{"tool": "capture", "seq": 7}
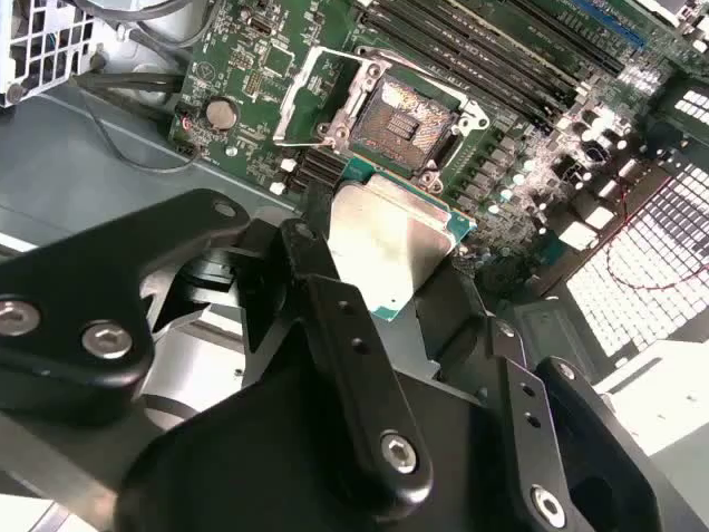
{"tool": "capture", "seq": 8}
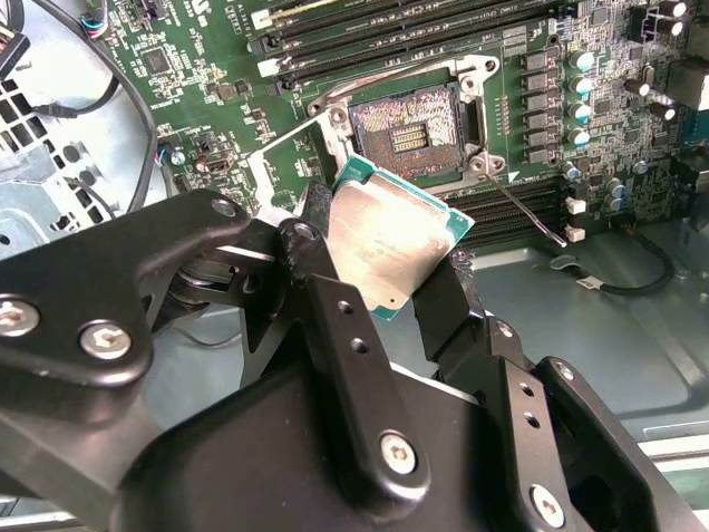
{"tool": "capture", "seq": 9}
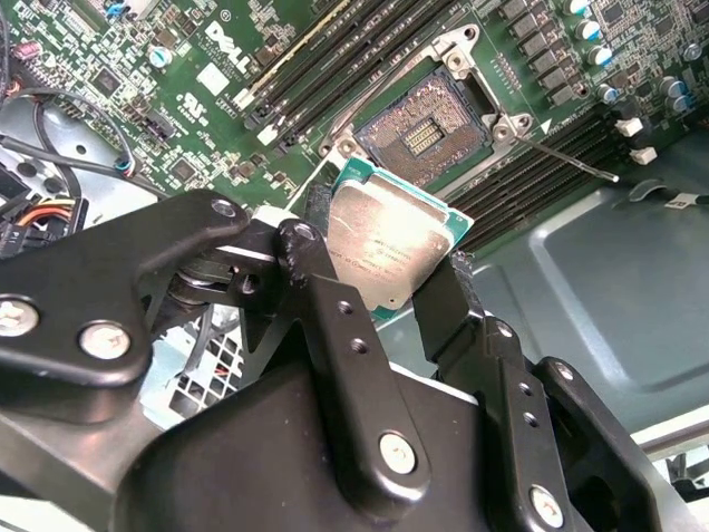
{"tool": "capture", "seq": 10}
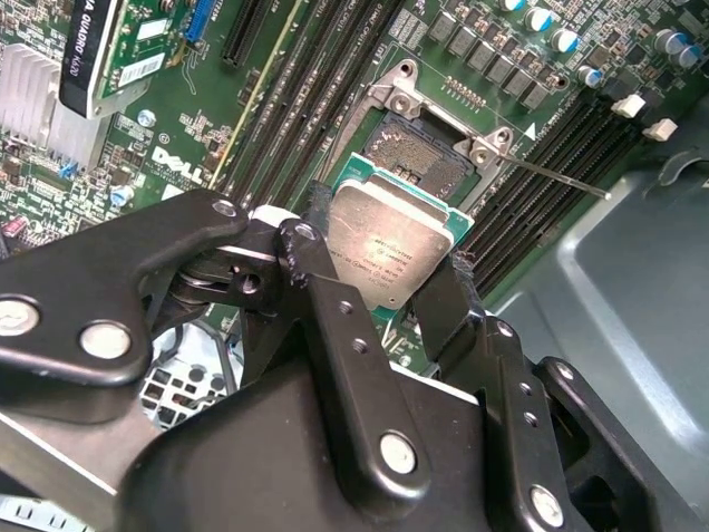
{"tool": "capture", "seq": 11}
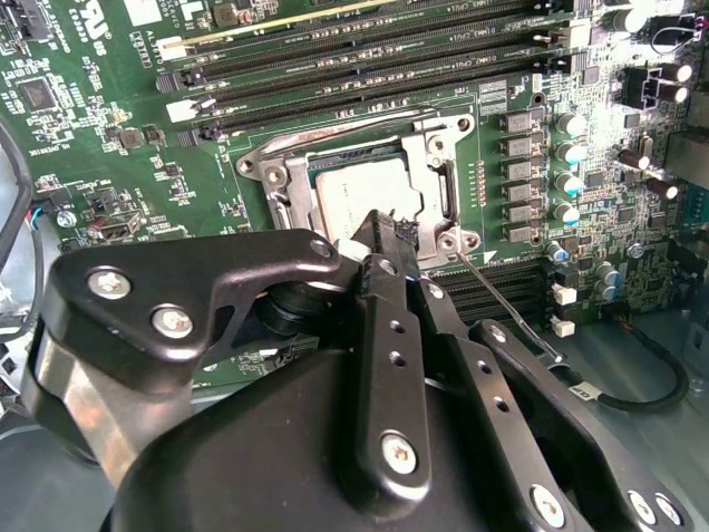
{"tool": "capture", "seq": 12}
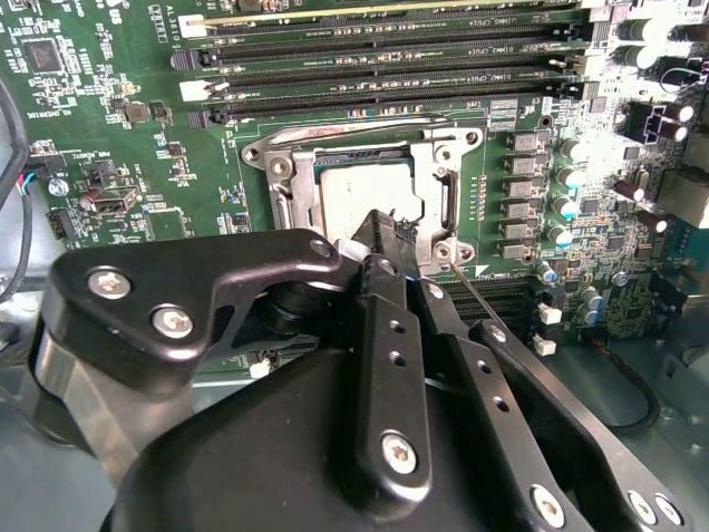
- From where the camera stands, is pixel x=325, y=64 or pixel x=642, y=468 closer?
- pixel x=642, y=468
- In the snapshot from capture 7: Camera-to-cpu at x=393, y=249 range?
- 15.6 centimetres
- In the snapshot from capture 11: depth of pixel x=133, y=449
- 6.3 centimetres
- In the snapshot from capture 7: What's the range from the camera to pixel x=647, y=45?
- 26.6 centimetres
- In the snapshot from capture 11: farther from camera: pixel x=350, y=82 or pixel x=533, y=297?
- pixel x=533, y=297
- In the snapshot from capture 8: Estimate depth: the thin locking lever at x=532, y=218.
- 23.1 centimetres
